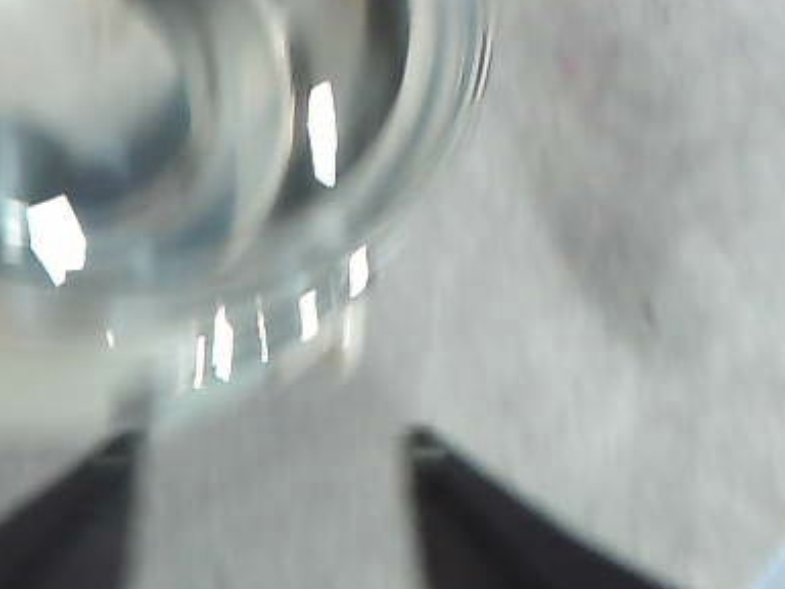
Question: Assuming x increases rightward, does the lid seen at (43, 86) have a larger x-coordinate than the image's centre pixel?
Answer: no

Question: If the arm reached for the image centre instead of the lid seen at (43, 86), which way would it be off from the lid seen at (43, 86), left or right?
Answer: right

